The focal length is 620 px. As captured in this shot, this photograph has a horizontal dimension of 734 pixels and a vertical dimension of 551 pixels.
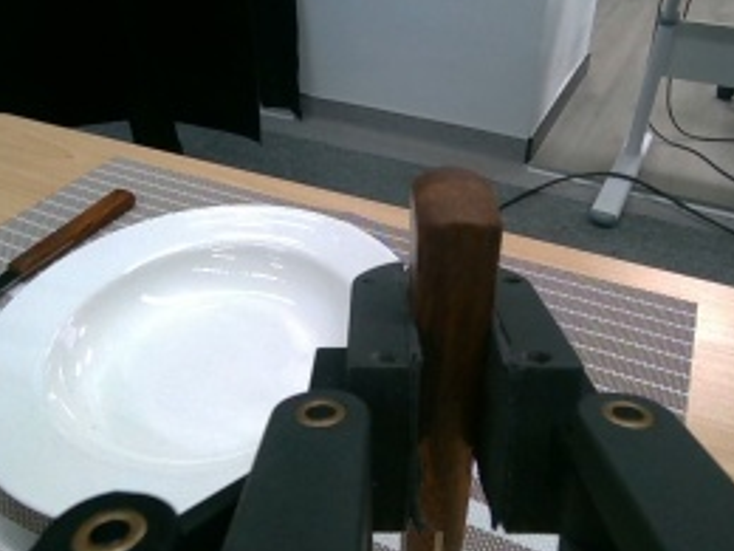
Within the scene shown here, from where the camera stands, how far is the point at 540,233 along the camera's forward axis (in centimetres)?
147.4

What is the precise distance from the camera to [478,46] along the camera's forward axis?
5.277ft

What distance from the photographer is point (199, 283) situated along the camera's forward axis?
357 mm

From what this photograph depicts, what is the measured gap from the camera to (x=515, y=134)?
1.698 meters

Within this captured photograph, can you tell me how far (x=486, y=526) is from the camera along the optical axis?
24.8 centimetres

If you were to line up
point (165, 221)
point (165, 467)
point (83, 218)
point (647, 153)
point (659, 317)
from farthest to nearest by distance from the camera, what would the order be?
point (647, 153), point (83, 218), point (165, 221), point (659, 317), point (165, 467)

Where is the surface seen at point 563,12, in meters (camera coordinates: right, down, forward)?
(0.529, -0.707, 1.640)

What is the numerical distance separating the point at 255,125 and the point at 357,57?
496 mm

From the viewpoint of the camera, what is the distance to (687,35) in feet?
4.830

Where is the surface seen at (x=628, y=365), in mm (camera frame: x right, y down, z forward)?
(136, 47, 314)

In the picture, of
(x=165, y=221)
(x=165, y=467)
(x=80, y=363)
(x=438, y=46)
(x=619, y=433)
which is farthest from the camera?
(x=438, y=46)

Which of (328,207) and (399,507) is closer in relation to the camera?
(399,507)

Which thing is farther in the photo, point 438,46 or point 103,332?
point 438,46

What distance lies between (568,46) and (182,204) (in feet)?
5.490

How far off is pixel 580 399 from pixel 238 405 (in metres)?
0.242

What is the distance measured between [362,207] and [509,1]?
1285 mm

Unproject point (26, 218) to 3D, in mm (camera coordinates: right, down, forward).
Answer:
(-244, -40, 445)

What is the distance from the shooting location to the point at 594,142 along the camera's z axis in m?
1.810

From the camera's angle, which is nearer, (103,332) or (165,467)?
(165,467)

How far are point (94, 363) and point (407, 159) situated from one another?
4.998ft

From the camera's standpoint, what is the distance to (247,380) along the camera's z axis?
30.8 cm

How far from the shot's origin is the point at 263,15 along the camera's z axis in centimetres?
178.2

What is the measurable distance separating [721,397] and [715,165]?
1694mm
